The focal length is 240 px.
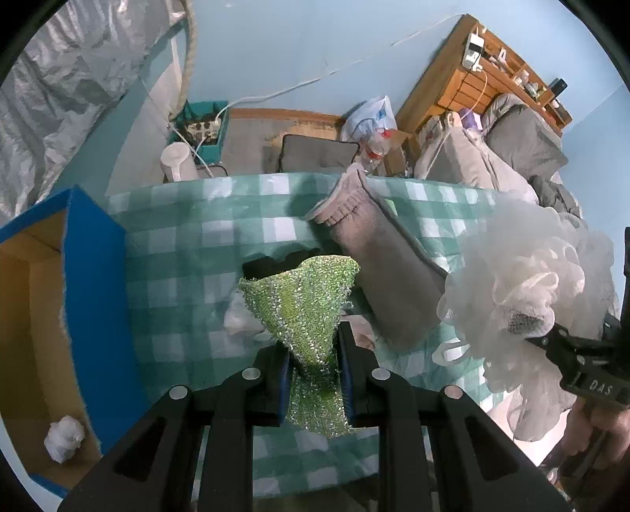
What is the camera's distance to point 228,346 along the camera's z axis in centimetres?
22.1

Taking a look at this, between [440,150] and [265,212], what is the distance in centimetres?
96.4

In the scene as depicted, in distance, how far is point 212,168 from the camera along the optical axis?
3.284ft

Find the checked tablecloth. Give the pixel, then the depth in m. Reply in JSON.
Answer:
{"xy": [177, 275], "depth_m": 0.227}

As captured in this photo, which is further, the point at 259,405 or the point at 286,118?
the point at 286,118

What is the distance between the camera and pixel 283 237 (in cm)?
26.3

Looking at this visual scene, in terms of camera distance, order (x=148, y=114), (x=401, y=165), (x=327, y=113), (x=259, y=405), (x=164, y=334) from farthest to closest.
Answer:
(x=327, y=113) > (x=401, y=165) > (x=148, y=114) > (x=164, y=334) > (x=259, y=405)

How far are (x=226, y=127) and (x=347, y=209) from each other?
120.3 centimetres

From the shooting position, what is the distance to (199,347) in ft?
0.702

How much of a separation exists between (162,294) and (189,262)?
45mm

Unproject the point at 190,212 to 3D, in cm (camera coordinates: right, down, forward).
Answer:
(-14.1, -6.0, 24.6)

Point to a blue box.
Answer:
(91, 275)

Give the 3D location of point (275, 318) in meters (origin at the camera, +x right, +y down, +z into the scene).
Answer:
(-0.017, 0.023, 0.102)

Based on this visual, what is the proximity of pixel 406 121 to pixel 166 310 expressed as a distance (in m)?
1.371

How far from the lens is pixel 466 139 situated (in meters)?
0.798

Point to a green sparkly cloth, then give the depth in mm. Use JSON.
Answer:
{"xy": [303, 299], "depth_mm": 105}

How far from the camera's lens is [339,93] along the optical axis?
3.345 ft

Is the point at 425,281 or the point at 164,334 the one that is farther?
the point at 425,281

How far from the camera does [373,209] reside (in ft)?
0.762

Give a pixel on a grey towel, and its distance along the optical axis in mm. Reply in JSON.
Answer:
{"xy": [377, 268], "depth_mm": 230}

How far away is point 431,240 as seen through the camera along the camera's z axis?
30.7cm

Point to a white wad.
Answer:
[65,437]
